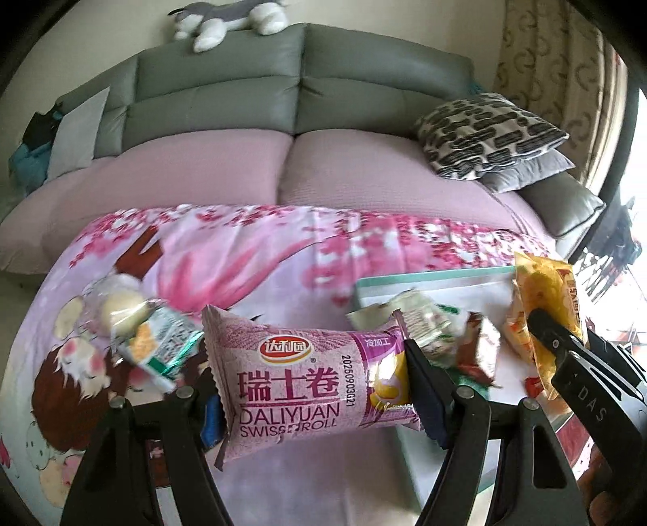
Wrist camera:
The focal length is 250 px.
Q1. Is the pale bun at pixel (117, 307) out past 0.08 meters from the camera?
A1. yep

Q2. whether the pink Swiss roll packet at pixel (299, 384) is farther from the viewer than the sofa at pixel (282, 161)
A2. nope

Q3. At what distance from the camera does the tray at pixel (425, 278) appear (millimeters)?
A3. Looks like 271 millimeters.

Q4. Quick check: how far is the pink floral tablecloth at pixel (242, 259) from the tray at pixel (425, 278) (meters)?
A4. Straight line: 0.219 meters.

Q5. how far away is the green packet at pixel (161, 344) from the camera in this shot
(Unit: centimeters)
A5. Approximately 18.2 centimeters.

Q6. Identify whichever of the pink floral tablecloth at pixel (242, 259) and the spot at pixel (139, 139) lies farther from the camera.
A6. The spot at pixel (139, 139) is the farther one.

